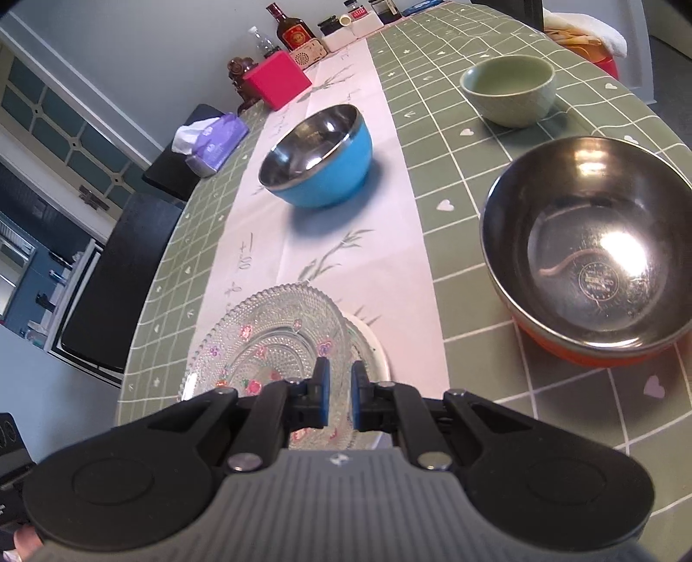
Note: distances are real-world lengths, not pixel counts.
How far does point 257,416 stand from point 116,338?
1.819 ft

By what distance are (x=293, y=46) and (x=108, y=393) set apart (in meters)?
1.81

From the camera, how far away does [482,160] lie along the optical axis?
0.26 metres

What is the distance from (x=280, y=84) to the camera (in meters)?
0.65

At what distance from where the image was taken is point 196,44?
2.634 feet

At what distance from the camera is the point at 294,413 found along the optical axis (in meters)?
0.09

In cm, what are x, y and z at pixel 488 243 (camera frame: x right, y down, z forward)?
(6.9, -2.2, 14.0)

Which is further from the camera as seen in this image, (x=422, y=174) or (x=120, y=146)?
(x=120, y=146)

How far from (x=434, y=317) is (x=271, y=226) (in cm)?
25.6

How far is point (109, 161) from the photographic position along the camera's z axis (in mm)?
1318

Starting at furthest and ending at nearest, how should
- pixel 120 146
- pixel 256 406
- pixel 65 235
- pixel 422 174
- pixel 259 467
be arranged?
pixel 65 235 > pixel 120 146 > pixel 422 174 > pixel 256 406 > pixel 259 467

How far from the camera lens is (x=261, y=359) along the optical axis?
0.635ft

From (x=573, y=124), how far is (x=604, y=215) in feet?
0.52

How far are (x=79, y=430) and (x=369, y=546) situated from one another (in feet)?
6.22

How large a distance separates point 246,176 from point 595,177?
1.788 feet

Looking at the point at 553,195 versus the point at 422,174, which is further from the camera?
the point at 422,174

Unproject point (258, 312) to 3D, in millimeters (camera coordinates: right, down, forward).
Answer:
(-53, 14, 206)

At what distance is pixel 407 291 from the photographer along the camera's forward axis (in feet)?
0.77

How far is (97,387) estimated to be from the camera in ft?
4.32

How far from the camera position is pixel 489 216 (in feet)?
0.48

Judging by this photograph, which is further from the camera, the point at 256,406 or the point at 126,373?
the point at 126,373

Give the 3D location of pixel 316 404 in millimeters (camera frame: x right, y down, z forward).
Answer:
(-7, 33, 92)

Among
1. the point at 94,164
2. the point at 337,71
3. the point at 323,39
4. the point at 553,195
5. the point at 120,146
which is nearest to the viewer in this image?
the point at 553,195
